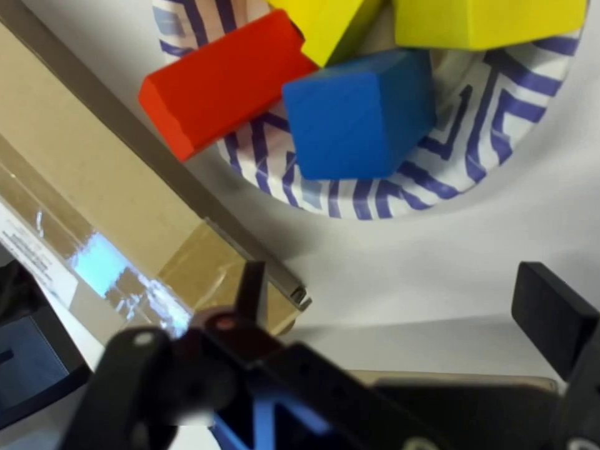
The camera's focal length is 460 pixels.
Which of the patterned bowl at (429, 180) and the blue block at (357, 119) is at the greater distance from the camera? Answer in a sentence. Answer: From the camera's viewpoint, the farther of the patterned bowl at (429, 180) and the blue block at (357, 119) is the patterned bowl.
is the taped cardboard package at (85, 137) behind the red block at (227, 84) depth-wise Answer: Yes.
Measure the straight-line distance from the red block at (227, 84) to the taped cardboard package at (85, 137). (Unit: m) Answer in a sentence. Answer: The distance of the red block at (227, 84) from the taped cardboard package at (85, 137) is about 0.074 meters.
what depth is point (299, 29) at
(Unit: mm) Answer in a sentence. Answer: From the lens, point (299, 29) is about 166 millimeters away.
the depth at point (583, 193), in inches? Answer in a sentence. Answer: The depth of point (583, 193) is 6.8 inches.
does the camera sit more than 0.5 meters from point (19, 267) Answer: Yes.
